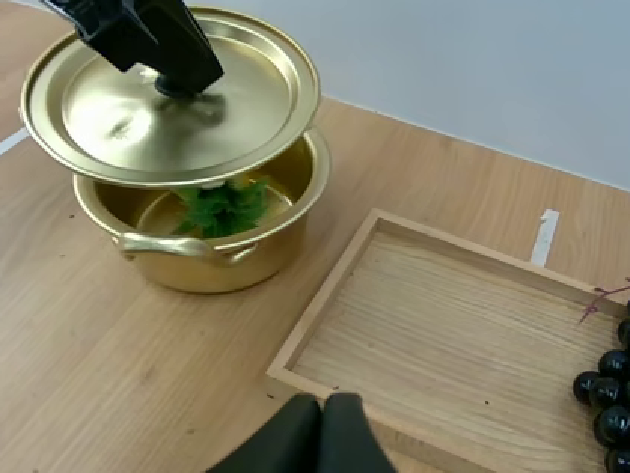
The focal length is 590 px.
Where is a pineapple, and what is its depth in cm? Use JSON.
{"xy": [225, 207], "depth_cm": 38.6}
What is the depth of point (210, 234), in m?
0.390
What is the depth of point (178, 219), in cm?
43.8
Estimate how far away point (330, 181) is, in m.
0.497
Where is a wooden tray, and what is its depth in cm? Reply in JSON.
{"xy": [418, 332], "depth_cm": 39.1}
